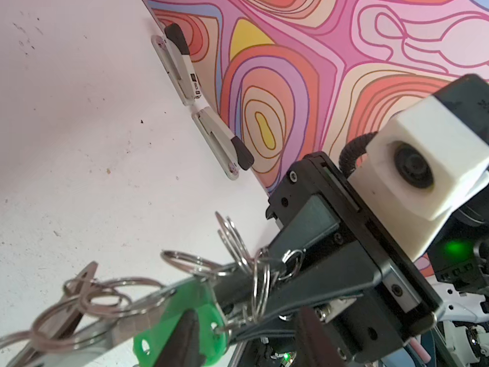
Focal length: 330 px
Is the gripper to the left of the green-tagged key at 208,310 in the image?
no

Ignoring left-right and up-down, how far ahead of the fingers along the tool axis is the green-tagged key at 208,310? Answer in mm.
approximately 13 mm

